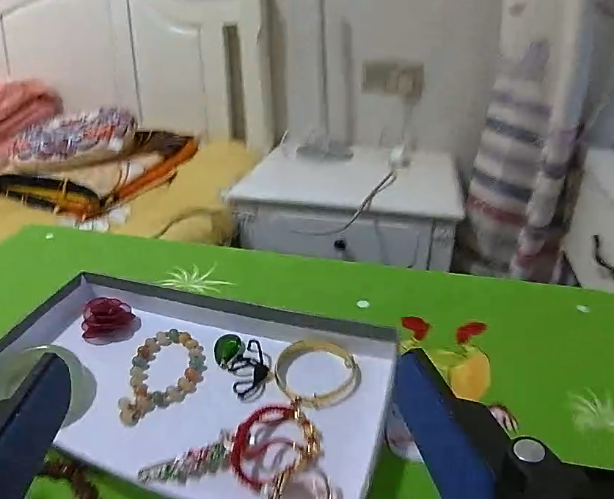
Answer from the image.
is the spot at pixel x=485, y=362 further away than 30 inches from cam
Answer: No.
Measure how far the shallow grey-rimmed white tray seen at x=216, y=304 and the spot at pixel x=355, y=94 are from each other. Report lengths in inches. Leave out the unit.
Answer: 40.2
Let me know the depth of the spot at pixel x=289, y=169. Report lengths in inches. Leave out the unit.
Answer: 44.4
